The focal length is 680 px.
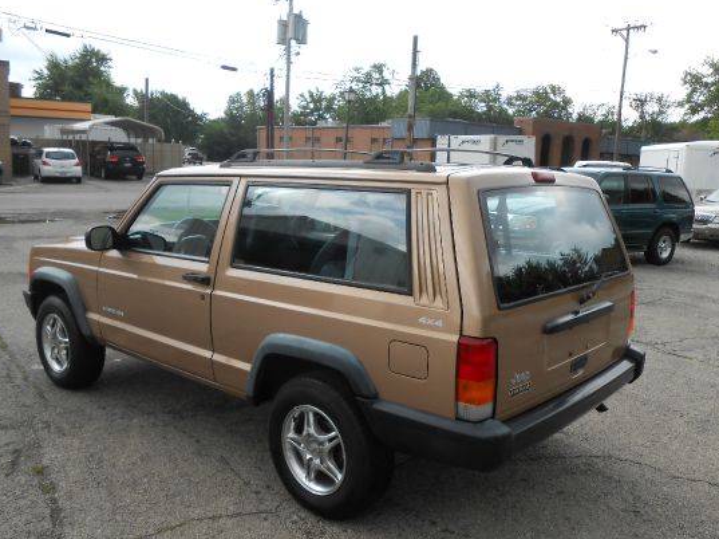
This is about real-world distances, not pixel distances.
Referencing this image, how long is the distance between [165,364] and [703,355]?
507 cm

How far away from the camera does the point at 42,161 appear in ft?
104

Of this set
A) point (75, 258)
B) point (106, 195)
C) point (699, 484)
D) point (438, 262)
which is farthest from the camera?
point (106, 195)

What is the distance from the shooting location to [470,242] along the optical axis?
2.94m

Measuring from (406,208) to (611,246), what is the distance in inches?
59.3

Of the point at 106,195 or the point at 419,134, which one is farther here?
the point at 419,134

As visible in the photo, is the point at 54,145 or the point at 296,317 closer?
the point at 296,317

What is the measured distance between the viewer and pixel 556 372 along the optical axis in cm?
333

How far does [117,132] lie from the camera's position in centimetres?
4117

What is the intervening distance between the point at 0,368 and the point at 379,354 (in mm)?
4056

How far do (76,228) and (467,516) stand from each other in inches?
562

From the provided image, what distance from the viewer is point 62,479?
3.79 meters

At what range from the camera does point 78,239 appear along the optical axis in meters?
5.46

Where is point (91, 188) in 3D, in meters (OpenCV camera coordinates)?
(-11.56, -3.50, 30.17)

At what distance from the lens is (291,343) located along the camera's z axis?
3368 mm

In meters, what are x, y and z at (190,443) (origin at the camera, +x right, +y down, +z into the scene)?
(-1.06, 1.09, 4.32)

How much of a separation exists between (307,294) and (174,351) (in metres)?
1.25

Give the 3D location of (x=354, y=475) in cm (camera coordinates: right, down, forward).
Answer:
(-2, 96, 319)

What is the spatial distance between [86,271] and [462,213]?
3.07 m

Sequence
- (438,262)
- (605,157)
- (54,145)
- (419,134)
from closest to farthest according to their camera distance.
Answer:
(438,262), (54,145), (419,134), (605,157)

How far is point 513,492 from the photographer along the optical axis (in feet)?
12.2

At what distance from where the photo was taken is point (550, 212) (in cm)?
363

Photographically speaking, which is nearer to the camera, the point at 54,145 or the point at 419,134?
the point at 54,145
